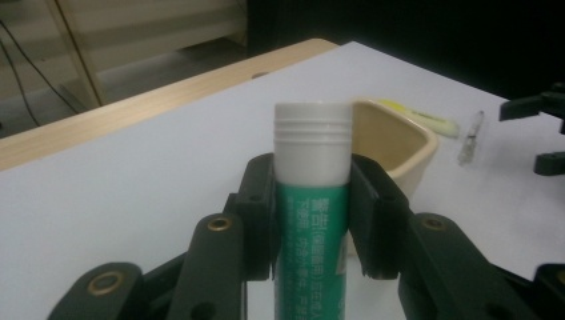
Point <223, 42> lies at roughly 87.9 in from the camera.
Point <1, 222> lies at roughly 10.2 in from the camera.
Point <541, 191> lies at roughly 13.2 in from the camera.
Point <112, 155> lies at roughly 13.1 in from the camera.
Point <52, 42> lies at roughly 45.1 in from the camera.
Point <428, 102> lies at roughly 18.5 in from the camera.
